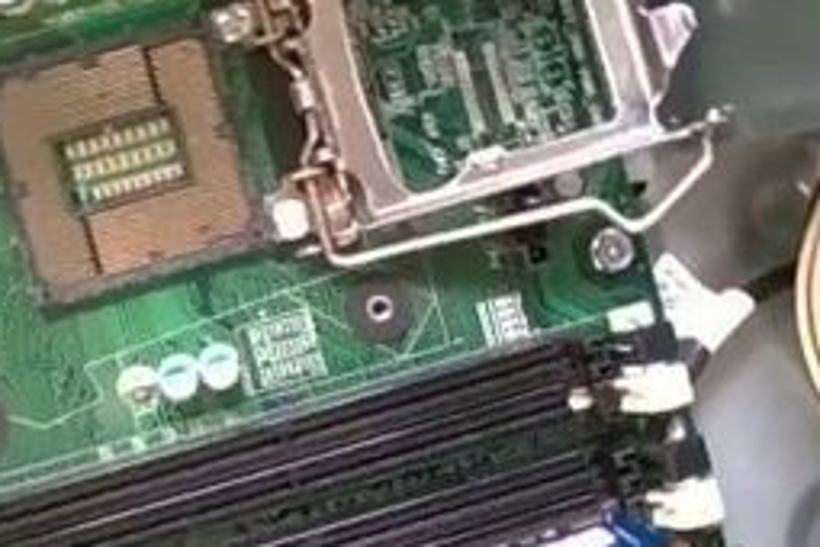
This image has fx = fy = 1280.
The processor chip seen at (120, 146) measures 40 millimeters across.
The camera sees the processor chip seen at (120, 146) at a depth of 223 millimeters.
